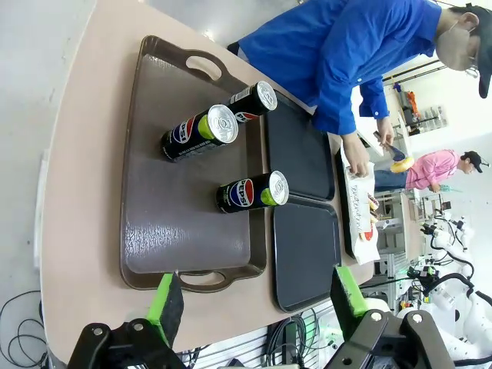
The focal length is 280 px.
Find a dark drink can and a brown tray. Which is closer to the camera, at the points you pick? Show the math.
Dark drink can: at (212, 128), depth ≈ 32.4 cm
Brown tray: at (174, 230), depth ≈ 39.9 cm
Depths: 32.4 < 39.9
Answer: dark drink can
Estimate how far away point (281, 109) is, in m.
0.689
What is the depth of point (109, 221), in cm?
32.6
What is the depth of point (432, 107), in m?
2.762
